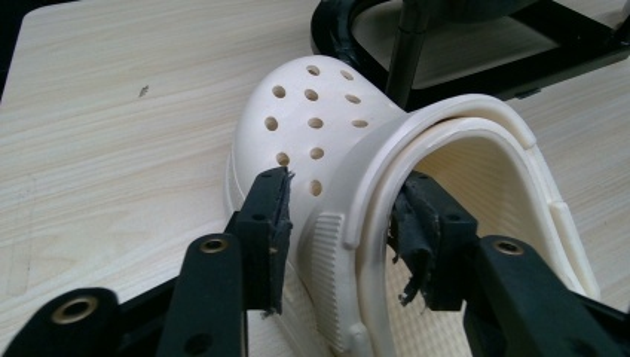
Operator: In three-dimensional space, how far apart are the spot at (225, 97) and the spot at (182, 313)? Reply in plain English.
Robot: The segment joining the spot at (225, 97) and the spot at (182, 313) has a length of 23.6 centimeters.
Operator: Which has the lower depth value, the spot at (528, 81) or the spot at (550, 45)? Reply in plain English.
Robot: Comparing the spot at (528, 81) with the spot at (550, 45), the nearer to the camera is the spot at (528, 81).
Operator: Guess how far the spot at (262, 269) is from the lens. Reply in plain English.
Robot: From where the picture was taken, the spot at (262, 269) is about 7.6 centimeters away.
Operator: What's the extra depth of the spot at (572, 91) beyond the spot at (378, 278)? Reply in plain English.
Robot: Along the optical axis, the spot at (572, 91) is offset behind the spot at (378, 278) by 18.4 centimeters.
